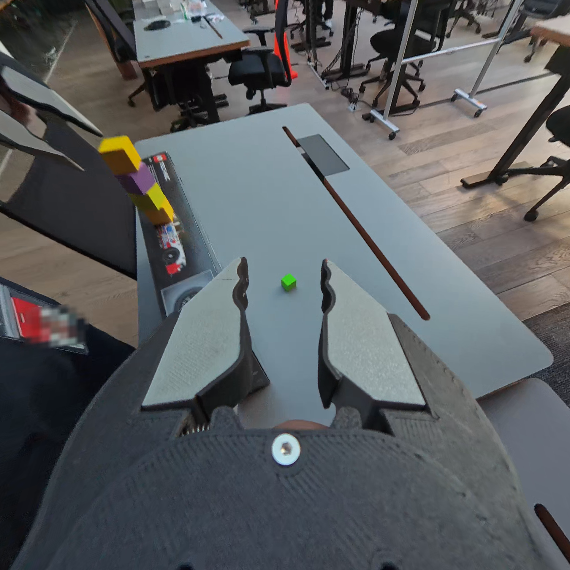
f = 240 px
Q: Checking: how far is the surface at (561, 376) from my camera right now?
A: 108.8 cm
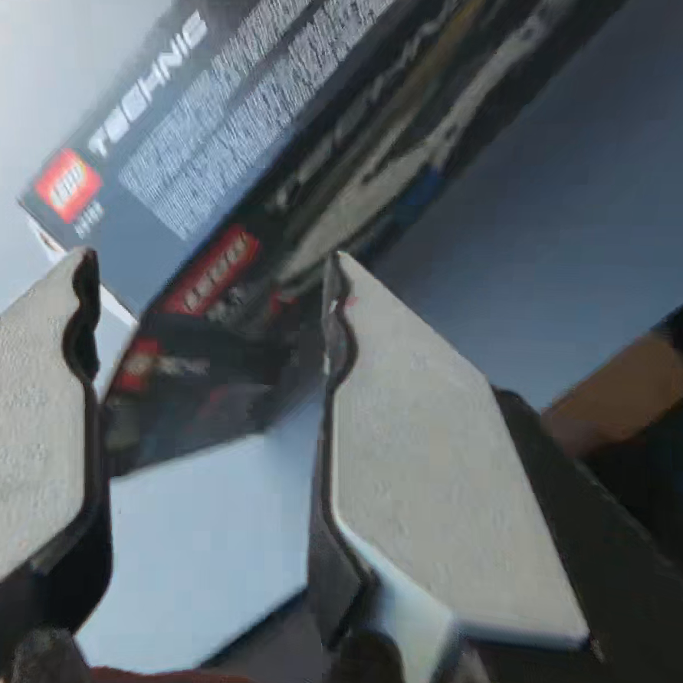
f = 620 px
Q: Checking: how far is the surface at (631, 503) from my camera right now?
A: 53.4 cm
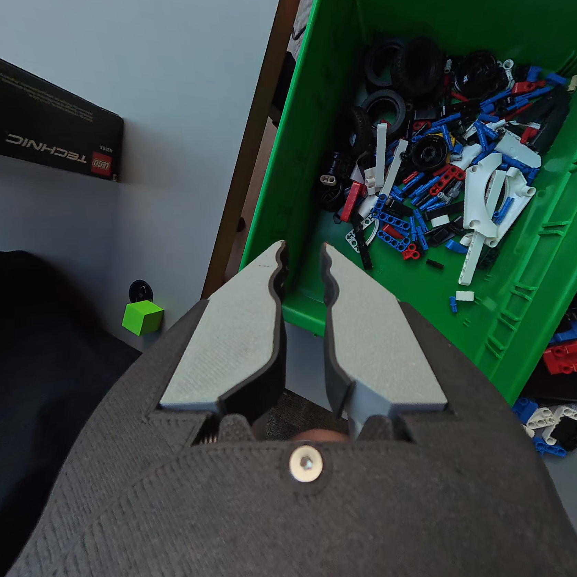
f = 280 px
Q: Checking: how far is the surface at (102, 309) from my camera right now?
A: 34.9 cm
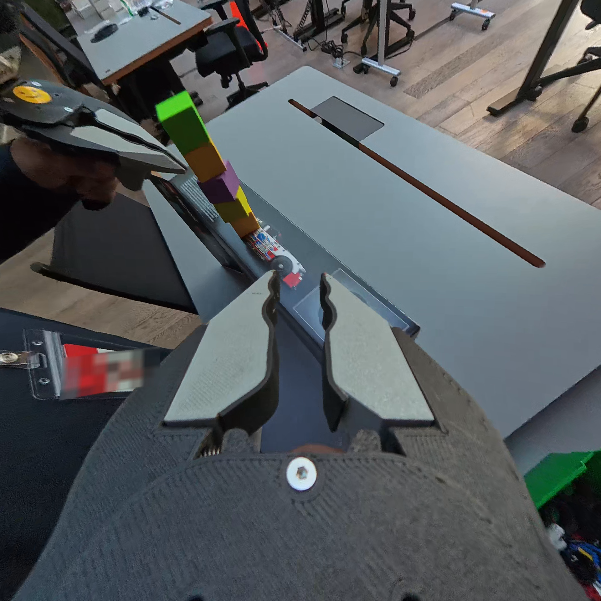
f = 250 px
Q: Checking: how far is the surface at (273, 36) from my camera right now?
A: 293.0 cm
